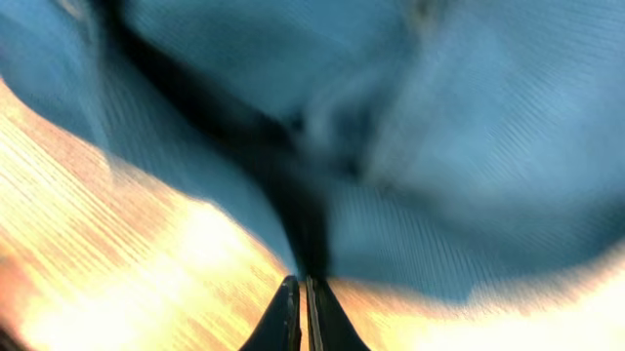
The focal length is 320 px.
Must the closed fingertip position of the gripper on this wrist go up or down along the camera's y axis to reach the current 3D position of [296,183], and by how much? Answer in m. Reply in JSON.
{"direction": "up", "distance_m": 0.030}

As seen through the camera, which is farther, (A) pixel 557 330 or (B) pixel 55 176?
(B) pixel 55 176

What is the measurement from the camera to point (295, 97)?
159mm

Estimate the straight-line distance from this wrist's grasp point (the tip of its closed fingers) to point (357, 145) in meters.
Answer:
0.078

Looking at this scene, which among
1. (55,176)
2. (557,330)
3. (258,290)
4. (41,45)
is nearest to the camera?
(557,330)

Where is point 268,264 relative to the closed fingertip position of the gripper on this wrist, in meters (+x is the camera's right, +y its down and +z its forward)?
(-0.023, 0.016, 0.085)

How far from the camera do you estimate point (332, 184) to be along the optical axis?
0.509 ft

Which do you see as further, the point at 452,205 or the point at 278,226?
the point at 278,226

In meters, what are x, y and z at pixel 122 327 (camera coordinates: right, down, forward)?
(-0.146, 0.119, 0.244)

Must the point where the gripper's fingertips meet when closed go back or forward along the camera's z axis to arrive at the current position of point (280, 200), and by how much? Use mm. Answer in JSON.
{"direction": "forward", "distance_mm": 64}

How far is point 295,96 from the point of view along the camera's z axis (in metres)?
0.159

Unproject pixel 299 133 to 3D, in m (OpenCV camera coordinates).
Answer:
(-0.005, -0.021, 0.161)

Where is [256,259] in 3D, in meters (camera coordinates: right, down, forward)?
(-0.031, 0.049, 0.182)

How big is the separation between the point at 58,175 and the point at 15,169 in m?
0.052

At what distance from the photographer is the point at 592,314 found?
125 mm

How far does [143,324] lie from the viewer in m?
0.234

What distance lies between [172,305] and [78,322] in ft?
0.386

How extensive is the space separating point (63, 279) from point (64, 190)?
0.271ft

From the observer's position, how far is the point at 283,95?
0.161m

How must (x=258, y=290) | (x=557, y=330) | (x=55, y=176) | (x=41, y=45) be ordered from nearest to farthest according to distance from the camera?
(x=557, y=330), (x=258, y=290), (x=41, y=45), (x=55, y=176)

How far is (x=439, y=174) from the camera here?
140 millimetres

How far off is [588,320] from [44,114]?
1.085ft

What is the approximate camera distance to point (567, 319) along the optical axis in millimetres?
129

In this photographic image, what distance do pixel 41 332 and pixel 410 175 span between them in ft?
1.190

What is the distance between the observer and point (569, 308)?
13.0 cm

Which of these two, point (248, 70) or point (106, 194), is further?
point (106, 194)

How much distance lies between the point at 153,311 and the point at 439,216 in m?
0.206
